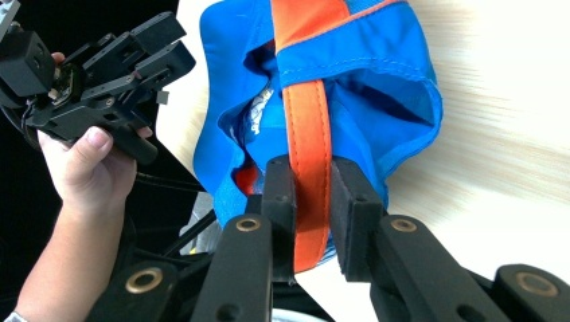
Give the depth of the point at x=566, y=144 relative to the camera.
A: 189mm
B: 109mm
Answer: B
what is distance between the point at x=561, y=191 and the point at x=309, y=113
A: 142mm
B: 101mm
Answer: B
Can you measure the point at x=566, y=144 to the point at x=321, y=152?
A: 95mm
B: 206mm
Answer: A
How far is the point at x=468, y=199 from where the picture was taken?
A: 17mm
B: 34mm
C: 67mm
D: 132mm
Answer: D
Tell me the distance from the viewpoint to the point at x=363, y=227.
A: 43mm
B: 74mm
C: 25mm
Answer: B
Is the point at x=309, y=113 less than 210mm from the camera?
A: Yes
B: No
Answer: A
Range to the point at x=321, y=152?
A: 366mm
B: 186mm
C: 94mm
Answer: C
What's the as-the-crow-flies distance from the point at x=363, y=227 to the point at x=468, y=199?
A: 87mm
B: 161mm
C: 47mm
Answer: A
